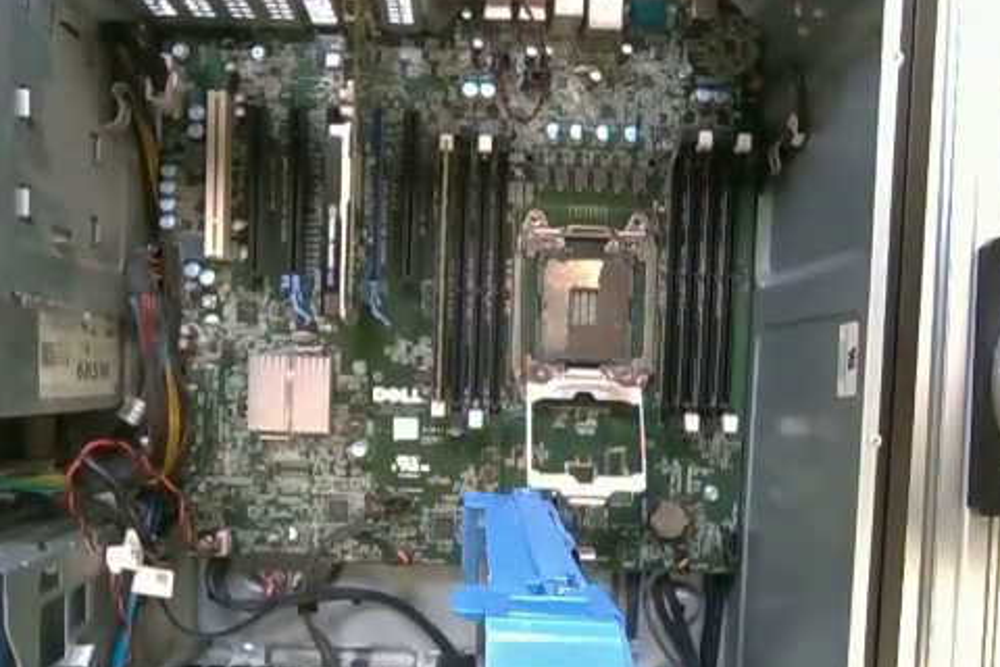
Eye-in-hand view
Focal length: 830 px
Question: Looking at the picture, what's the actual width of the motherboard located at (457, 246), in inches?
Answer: 12.1

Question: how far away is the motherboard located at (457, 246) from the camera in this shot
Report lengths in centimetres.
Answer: 44.6

